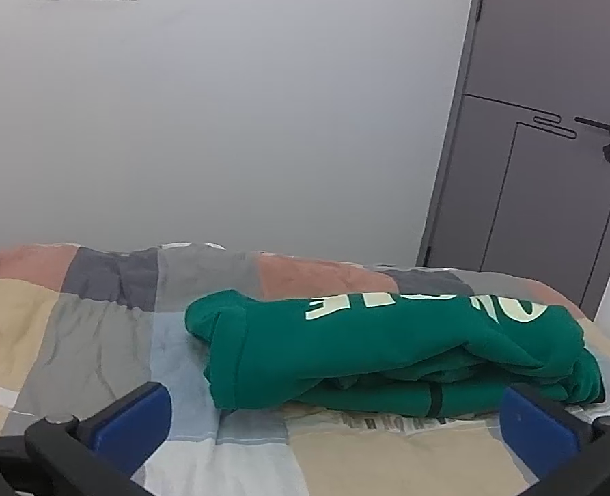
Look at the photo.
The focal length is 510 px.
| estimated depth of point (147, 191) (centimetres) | 187.5 |
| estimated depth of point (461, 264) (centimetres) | 199.0 |
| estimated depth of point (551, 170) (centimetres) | 152.9 |
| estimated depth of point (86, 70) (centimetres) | 164.9 |
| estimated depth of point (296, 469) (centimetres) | 49.0 |
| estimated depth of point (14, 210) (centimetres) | 174.0 |
